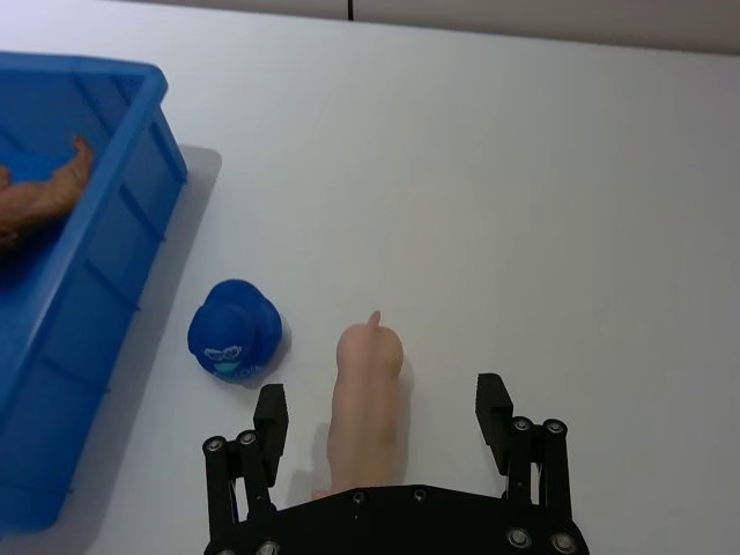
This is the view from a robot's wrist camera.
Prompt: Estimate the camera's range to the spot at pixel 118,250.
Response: It's roughly 229 mm from the lens.

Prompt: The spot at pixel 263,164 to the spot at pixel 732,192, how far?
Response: Roughly 304 mm.

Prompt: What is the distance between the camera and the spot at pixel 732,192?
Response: Its depth is about 287 mm.

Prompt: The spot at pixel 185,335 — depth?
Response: Approximately 245 mm.

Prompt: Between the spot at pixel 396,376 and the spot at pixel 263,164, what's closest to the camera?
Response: The spot at pixel 396,376 is closer to the camera.

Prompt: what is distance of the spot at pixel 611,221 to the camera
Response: Maybe 279 mm.

